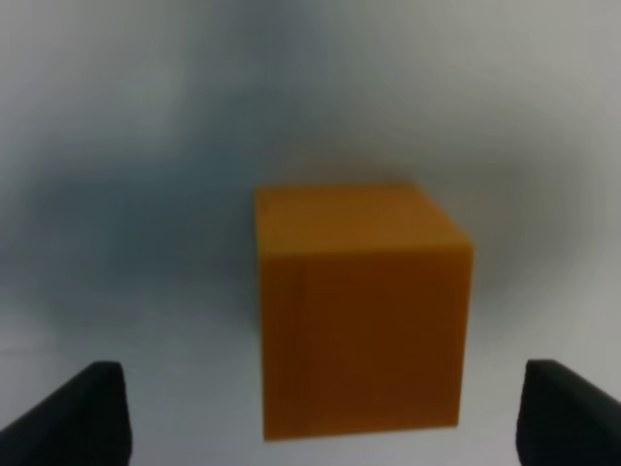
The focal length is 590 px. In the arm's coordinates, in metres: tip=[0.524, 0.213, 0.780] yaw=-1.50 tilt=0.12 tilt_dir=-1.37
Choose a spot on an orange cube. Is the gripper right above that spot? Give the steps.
Orange cube: pixel (365, 266)
Going straight down, the gripper lands at: (332, 380)
Error right in the image ≈ 0.005 m
Error up in the image ≈ 0.030 m
Image right, in the arm's axes = (cos(yaw), sin(yaw)) = (cos(-1.50), sin(-1.50)) = (0.071, -0.997)
Image up, in the arm's axes = (-sin(yaw), cos(yaw)) = (0.997, 0.071)
Move = error right * image right + error up * image up = 0.005 * (0.071, -0.997) + 0.030 * (0.997, 0.071) = (0.030, -0.003) m
New position = tip + move = (0.524, 0.213) + (0.030, -0.003) = (0.554, 0.210) m
Length of the move = sqrt(0.030^2 + (-0.003)^2) = 0.030 m
Lined up (within 0.02 m)? 0.030 >= 0.02, so no
